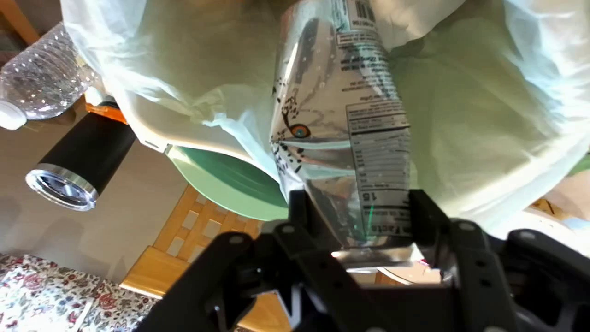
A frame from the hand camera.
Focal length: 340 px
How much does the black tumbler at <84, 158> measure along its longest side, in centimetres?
14.8 centimetres
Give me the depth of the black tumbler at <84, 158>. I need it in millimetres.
475 millimetres
